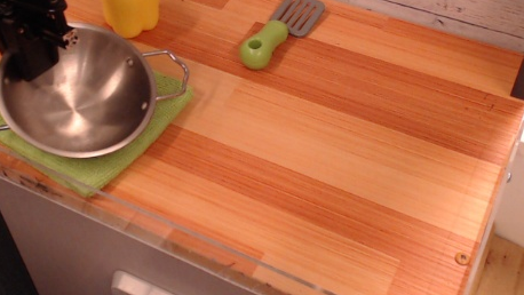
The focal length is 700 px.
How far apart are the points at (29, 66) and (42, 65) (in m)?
0.016
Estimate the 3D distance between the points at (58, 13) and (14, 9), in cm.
3.8
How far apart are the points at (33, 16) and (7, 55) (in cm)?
4.2
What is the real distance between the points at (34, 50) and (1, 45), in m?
0.021
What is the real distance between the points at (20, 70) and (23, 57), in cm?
3.2
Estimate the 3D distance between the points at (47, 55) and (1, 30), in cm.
3.2
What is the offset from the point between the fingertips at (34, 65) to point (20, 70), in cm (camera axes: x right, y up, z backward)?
-0.9, -0.3, 0.1
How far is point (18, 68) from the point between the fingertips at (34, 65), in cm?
1.0
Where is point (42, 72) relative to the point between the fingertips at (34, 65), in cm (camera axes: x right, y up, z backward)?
0.7, -0.5, 0.7
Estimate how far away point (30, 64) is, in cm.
43.1
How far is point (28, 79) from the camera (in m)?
0.444
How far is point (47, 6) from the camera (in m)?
0.390
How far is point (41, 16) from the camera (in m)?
0.417
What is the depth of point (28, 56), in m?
0.426
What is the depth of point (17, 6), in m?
0.415
